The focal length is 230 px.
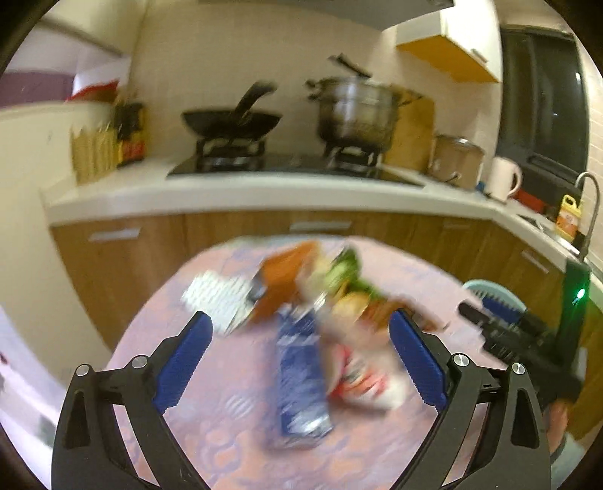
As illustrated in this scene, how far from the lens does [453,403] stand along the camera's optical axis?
46 millimetres

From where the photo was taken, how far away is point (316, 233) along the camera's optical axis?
0.531m

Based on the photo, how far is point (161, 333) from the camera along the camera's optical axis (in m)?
0.232

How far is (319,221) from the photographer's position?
524 mm

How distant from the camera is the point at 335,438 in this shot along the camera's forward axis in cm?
16.1

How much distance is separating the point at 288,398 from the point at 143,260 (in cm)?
47.2

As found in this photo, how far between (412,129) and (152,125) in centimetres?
127.5

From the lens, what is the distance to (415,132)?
1028 millimetres

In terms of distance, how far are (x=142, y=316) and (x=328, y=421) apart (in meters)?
0.262

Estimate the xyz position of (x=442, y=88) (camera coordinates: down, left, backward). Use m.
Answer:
(-0.960, -0.842, -0.935)

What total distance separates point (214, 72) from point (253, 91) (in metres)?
0.641

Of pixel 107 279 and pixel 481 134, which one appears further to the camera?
pixel 481 134

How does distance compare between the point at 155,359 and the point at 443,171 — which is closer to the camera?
the point at 155,359

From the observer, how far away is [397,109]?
0.653 m

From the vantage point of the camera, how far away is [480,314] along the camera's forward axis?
0.175 metres

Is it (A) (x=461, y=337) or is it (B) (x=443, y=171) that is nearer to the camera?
(A) (x=461, y=337)

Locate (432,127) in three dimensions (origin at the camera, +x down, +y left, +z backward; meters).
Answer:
(-0.696, -0.747, -1.035)

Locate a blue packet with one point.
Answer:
(298,377)
